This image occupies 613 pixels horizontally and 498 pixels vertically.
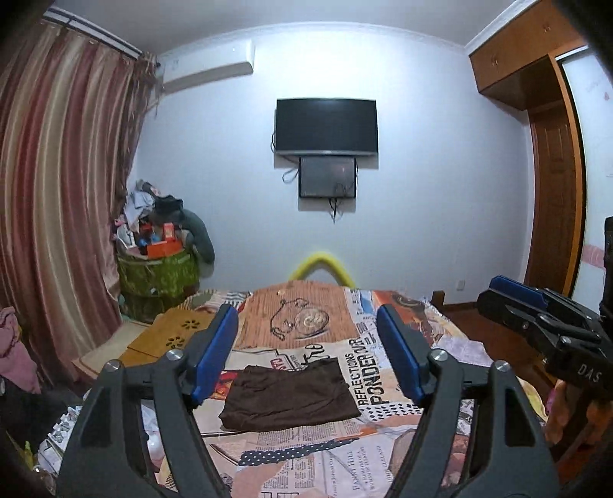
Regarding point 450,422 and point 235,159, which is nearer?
point 450,422

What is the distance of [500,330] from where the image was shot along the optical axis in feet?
4.693

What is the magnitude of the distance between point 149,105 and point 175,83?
38.2 cm

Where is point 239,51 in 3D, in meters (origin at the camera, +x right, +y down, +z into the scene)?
(-0.535, -1.552, 1.333)

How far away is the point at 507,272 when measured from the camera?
173.2 centimetres

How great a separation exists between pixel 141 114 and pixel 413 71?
2.445 meters

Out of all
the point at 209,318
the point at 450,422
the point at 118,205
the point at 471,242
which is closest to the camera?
the point at 450,422

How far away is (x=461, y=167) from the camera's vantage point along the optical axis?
1567mm

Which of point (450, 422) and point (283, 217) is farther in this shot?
point (283, 217)

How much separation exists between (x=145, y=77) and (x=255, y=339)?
2.404 metres

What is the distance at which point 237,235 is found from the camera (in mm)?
1788

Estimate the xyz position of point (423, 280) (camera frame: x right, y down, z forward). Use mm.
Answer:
(978, 285, 1789)

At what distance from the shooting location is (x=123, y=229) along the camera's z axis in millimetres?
1450

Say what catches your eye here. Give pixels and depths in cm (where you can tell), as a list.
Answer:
- television (326,126): 151.8 cm
- wooden board (172,337): 74.3 cm
- wooden wardrobe (552,161)
- newspaper-print cover (367,451)
- brown garment (289,394): 43.4 cm

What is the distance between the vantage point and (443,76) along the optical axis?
4.589 ft

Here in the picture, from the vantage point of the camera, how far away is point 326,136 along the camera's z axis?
1532 millimetres

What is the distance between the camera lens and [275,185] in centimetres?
169.9

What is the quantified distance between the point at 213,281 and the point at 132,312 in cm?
80.7
